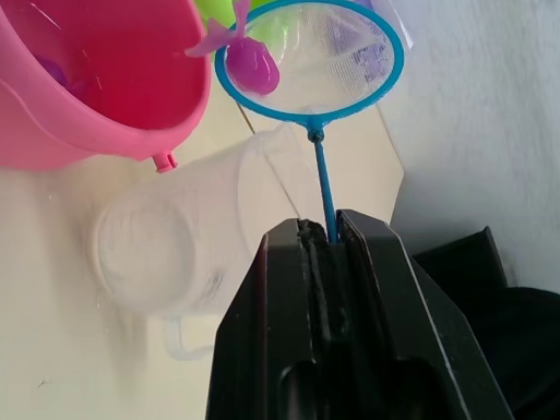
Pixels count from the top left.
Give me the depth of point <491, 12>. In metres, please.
Maybe 0.681 m.

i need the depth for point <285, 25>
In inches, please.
7.0 in from the camera.

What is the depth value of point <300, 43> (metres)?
It's 0.176 m away.

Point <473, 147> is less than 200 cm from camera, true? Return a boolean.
True

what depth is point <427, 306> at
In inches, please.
2.4 in or so.

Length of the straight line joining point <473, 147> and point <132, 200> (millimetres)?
The distance is about 744 mm.

